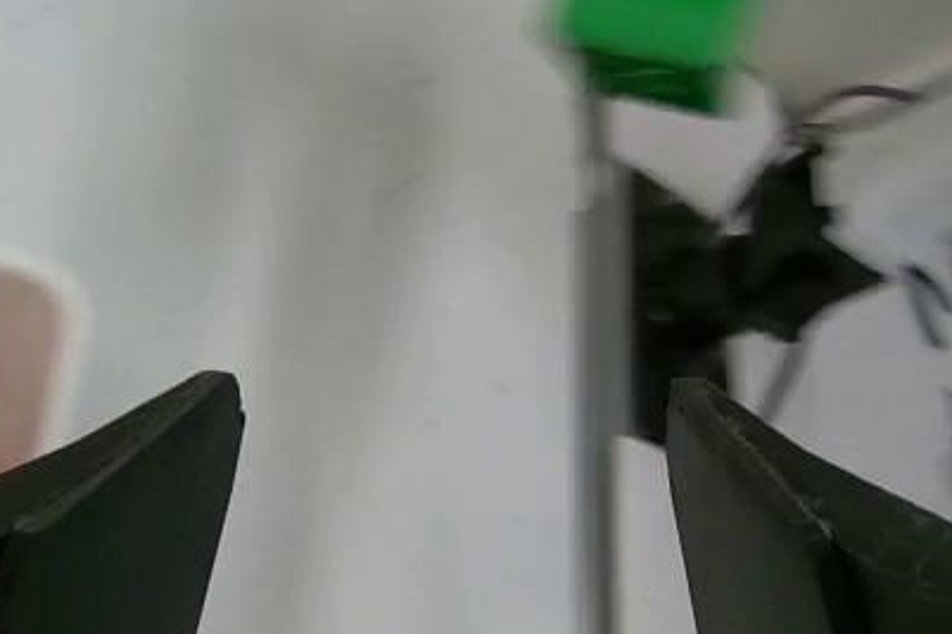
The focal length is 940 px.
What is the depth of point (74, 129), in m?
0.37
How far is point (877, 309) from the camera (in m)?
0.86
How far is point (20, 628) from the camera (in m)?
0.08
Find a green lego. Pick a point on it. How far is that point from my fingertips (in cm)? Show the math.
Where the fingertips would meet: at (447, 396), depth ~ 14.9 cm
Green lego: at (654, 34), depth ~ 15.7 cm
Ahead = object depth - fingertip depth = 15.7 - 14.9 = 0.8 cm
Right of the fingertips ~ 3.4 cm
Down from the fingertips ~ -6.0 cm
Straight-line distance = sqrt(ahead**2 + right**2 + down**2) = sqrt(0.8**2 + 3.4**2 + (-6.0)**2) = 6.9 cm
